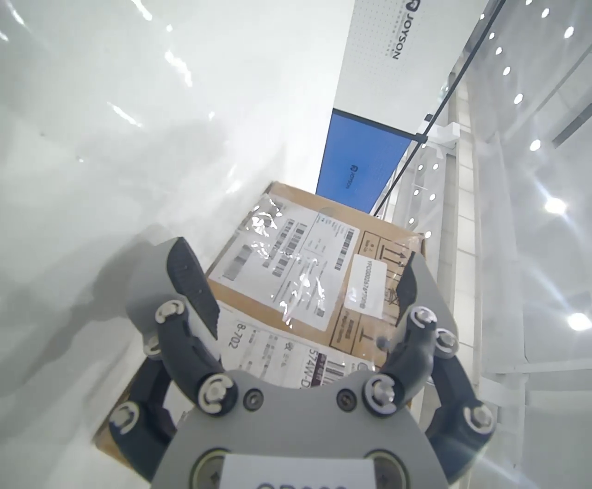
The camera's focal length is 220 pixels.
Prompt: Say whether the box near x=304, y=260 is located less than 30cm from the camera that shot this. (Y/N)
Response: Y.

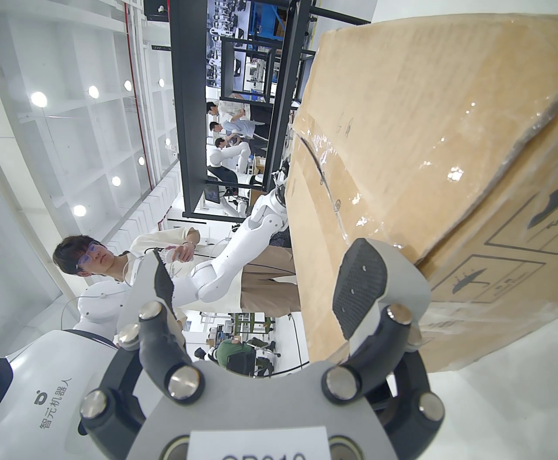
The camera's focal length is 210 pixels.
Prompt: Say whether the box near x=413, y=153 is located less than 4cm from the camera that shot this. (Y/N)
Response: N.

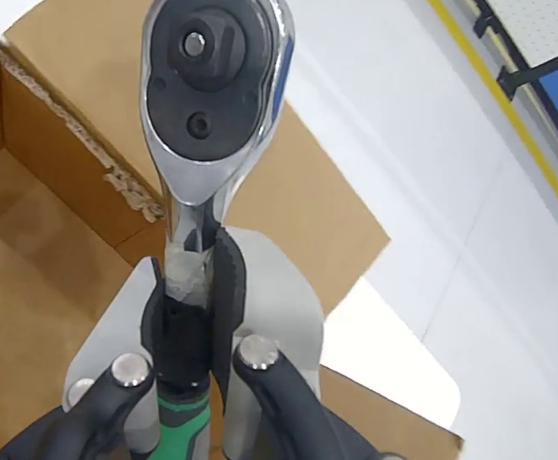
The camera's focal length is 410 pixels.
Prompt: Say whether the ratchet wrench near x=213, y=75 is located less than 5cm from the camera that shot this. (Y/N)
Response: N.

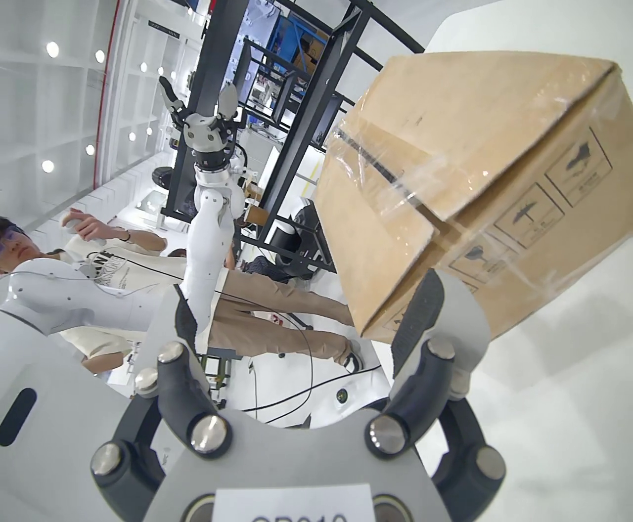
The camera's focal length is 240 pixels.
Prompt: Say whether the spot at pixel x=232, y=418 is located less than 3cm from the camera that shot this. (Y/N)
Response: N.

